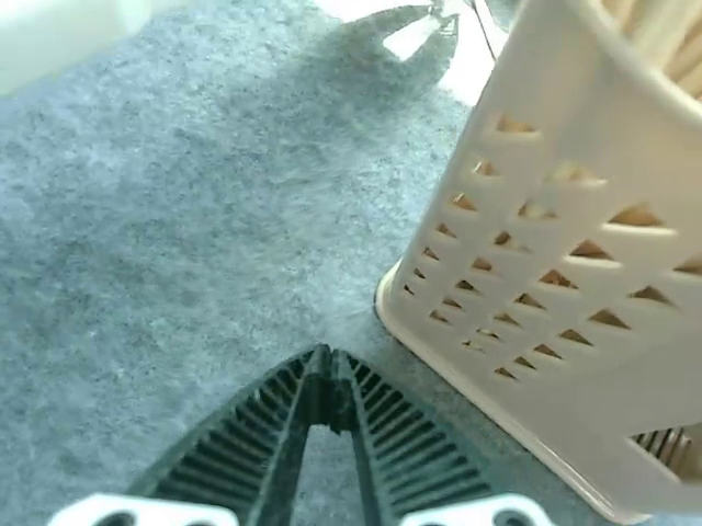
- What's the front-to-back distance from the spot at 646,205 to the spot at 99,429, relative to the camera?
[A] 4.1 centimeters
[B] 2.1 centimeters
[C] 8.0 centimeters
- C
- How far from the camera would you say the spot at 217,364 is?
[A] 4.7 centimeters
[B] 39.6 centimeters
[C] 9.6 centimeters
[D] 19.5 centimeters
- D
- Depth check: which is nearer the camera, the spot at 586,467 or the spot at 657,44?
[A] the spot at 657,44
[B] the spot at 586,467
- A
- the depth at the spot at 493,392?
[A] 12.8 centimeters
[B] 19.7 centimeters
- B
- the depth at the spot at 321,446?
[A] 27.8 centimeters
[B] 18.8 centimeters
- B
